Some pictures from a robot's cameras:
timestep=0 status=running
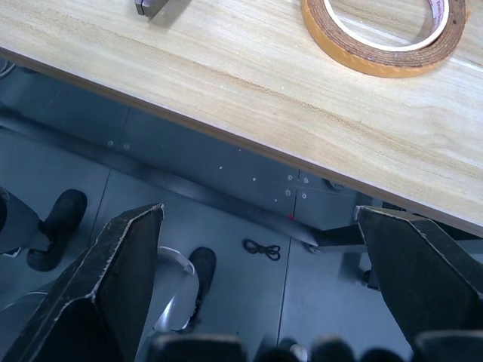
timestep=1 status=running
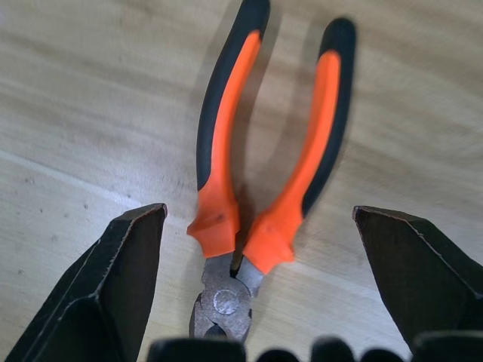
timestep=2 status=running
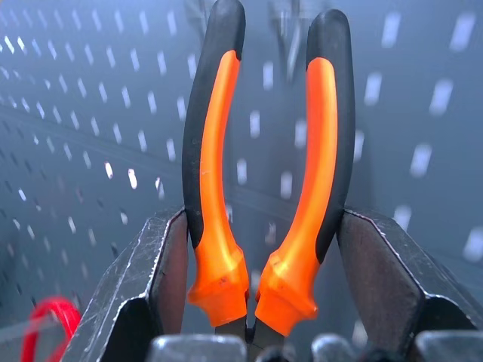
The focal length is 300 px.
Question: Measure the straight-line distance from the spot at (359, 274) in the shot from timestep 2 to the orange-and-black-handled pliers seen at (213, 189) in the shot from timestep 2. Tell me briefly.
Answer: I'd say 4.8 cm.

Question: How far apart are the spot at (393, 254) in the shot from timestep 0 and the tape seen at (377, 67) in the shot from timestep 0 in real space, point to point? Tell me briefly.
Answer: Best guess: 14.1 cm.

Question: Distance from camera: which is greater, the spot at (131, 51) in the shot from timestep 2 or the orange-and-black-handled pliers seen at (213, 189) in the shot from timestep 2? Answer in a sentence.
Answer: That would be the spot at (131, 51) in the shot from timestep 2.

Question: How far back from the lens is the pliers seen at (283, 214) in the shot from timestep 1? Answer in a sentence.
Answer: The pliers seen at (283, 214) in the shot from timestep 1 sits about 12.7 cm away.

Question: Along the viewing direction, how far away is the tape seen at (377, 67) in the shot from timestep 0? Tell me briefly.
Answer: I'd say 18.3 cm.

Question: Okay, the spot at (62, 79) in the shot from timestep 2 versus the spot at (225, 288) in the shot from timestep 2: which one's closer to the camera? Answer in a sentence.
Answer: The spot at (225, 288) in the shot from timestep 2 sits closer.

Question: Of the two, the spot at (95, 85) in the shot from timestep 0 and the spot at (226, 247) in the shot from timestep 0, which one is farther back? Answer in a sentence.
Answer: The spot at (226, 247) in the shot from timestep 0 sits farther back.

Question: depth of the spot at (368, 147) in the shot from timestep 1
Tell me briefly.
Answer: It's about 14.5 cm away.

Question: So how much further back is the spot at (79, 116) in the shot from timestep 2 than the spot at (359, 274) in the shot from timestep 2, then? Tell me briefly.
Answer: Just about 11.7 cm.

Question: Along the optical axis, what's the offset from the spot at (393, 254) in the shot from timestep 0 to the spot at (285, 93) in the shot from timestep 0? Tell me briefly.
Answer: 10.2 cm farther.

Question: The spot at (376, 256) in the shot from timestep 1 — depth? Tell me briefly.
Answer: About 9.0 cm.

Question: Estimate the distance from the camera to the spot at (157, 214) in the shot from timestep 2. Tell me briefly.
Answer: Somewhere near 8.8 cm.

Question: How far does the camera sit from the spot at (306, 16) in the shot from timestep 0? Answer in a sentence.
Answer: The camera is 18.7 cm from the spot at (306, 16) in the shot from timestep 0.

